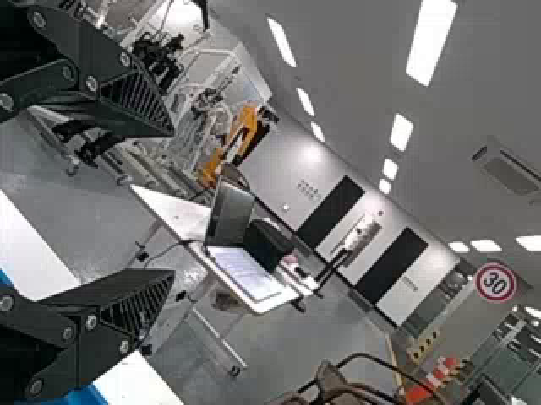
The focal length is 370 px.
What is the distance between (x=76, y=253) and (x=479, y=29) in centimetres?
299.5

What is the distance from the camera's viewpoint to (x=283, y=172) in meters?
8.940

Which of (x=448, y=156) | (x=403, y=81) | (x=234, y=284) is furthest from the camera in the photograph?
(x=448, y=156)

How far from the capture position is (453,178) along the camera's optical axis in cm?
509.3

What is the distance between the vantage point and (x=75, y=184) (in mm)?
2869

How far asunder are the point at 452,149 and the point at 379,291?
5.548 m

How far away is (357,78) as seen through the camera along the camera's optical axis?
188.07 inches

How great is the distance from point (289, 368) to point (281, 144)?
6.650 metres

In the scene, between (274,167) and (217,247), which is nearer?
(217,247)

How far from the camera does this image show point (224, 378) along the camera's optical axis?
2068 mm

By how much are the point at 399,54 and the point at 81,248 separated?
3259 mm

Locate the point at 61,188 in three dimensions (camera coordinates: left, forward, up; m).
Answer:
(1.448, 2.654, 0.101)

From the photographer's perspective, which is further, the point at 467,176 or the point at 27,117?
the point at 467,176

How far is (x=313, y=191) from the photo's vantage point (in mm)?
8935

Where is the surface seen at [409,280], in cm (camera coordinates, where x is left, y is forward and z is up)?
(-353.1, 903.1, -198.8)

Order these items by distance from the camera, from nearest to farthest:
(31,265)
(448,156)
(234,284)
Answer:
(31,265) → (234,284) → (448,156)

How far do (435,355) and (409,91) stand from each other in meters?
5.610

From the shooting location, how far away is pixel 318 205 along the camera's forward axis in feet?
29.406

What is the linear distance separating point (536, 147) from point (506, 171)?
696mm

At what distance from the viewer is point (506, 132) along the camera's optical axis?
3.251 meters

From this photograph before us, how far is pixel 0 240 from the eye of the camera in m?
0.454

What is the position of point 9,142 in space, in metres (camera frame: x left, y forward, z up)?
(1.830, 2.700, 0.423)

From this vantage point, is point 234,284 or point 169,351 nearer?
point 234,284
